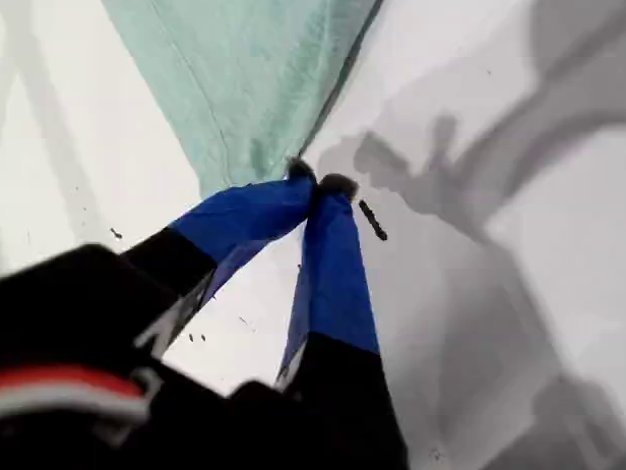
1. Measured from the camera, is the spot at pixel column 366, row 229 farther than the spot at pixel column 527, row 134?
Yes.
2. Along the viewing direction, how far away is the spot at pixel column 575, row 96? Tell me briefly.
I'd estimate 107 mm.
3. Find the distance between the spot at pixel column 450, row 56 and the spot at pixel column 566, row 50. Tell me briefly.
approx 25 mm
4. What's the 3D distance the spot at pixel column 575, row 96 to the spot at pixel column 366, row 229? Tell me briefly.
My estimate is 63 mm.
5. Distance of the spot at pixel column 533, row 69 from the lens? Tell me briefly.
Maybe 109 mm.
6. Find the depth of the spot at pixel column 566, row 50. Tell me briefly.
Depth: 105 mm.
